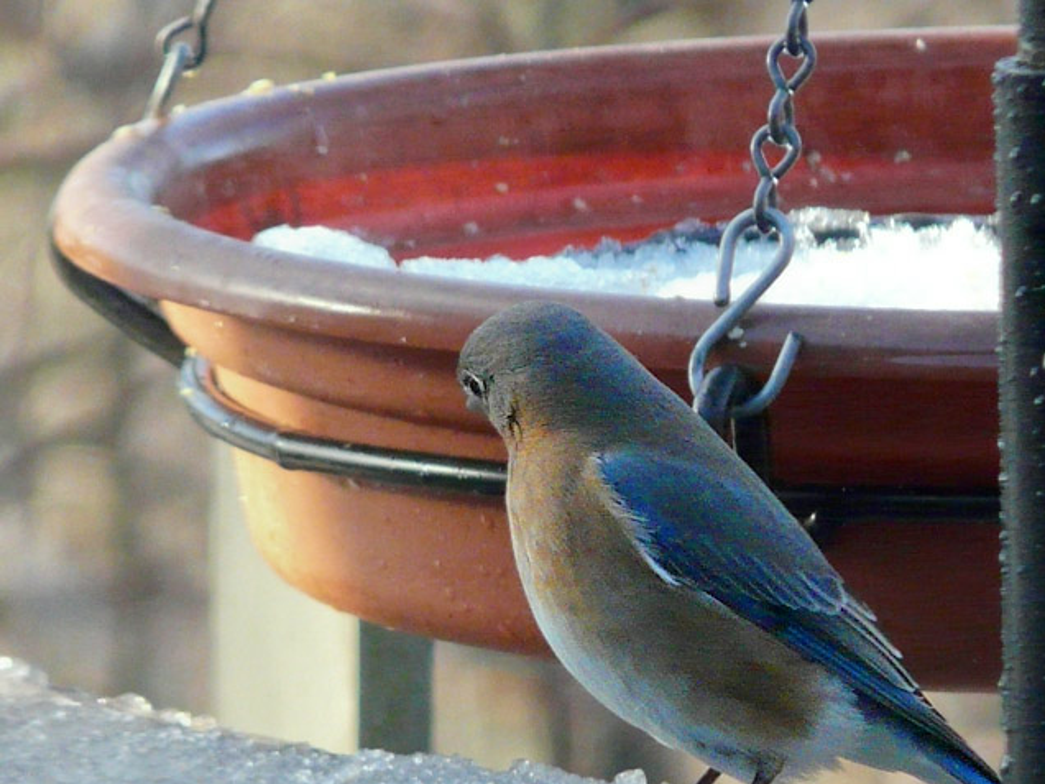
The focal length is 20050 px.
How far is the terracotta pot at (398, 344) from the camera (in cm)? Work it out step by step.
Edge pixels: (53, 201), (995, 201)
Real size ≈ 20.9 cm
Size in pixels = 995 − 53 = 942 px
Distance = focal length × real size / size in pixels = 20050 × 20.9 / 942 = 444.8 cm
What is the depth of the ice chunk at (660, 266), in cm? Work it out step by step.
Edge pixels: (256, 233), (998, 270)
Real size ≈ 16.7 cm
Size in pixels = √((998 − 256)² + (270 − 233)²) = 743 px
Distance = focal length × real size / size in pixels = 20050 × 16.7 / 743 = 450.7 cm
